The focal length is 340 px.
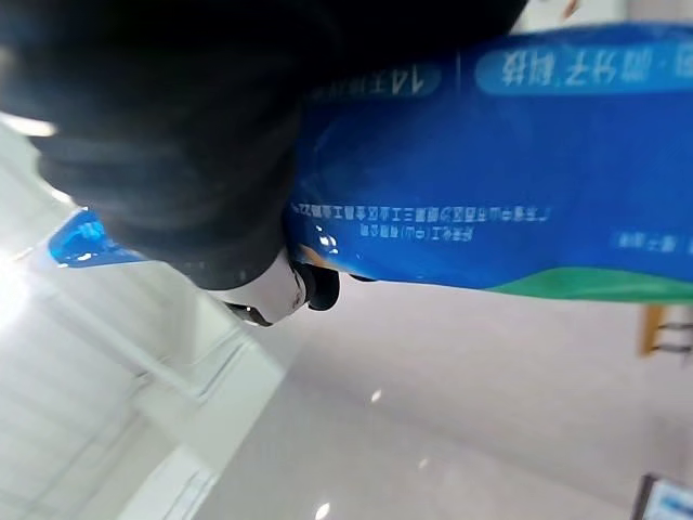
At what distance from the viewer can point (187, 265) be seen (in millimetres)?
81

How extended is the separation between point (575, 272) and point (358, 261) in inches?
1.77

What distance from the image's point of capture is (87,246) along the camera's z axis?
0.11 meters

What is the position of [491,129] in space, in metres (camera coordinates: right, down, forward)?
(0.029, -0.026, 0.061)

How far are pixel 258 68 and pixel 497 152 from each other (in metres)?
0.04

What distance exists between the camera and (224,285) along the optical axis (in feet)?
0.29

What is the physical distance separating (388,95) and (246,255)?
0.149 ft

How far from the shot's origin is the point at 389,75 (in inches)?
2.57

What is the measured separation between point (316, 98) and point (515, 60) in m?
0.04

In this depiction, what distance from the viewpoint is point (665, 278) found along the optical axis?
60mm

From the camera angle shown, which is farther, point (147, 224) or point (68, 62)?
point (147, 224)

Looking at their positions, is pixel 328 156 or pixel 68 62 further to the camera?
pixel 328 156

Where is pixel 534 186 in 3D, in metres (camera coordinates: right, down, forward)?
(0.038, -0.016, 0.062)

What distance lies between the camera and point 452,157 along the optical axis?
6.5 centimetres

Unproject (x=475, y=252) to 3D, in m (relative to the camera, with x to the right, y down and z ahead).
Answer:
(0.031, -0.005, 0.070)

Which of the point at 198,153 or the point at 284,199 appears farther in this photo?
the point at 284,199

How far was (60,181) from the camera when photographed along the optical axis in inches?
2.43

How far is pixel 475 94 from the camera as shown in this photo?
0.199ft

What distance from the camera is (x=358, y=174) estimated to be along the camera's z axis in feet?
0.24

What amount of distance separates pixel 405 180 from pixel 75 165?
60 mm

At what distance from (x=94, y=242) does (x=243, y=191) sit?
71 mm
